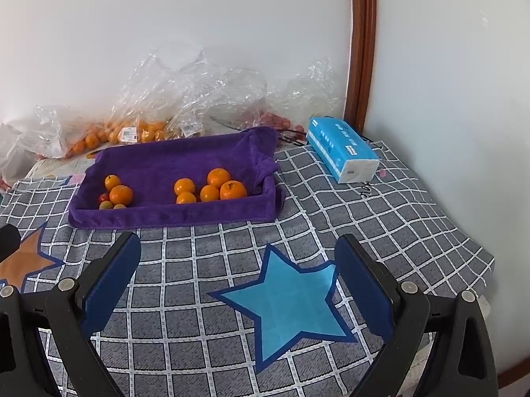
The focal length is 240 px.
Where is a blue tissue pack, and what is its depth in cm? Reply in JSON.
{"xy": [350, 159], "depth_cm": 37.9}
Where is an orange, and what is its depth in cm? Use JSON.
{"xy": [232, 189], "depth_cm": 36.3}
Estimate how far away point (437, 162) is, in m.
0.397
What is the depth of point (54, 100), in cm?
56.0
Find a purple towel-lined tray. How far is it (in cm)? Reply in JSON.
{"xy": [151, 168], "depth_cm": 47.3}
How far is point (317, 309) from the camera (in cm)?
23.1
